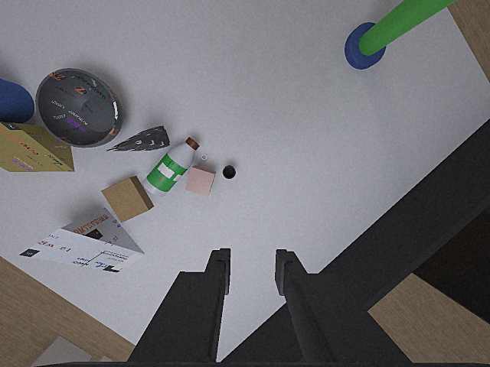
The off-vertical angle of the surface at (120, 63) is 90 deg.
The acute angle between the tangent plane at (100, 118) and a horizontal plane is 0 deg.
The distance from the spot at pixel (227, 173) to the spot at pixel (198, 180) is 78 mm.
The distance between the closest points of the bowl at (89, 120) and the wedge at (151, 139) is 34 mm.
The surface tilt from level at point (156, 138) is 90 deg.
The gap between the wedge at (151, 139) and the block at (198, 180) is 71 mm.
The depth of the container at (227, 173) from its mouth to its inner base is 28 mm.
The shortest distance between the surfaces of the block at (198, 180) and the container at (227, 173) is 16 mm.
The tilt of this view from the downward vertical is 11 deg.
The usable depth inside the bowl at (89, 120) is 58 mm.
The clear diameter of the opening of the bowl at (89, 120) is 135 mm.
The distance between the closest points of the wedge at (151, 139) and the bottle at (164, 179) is 10 mm.
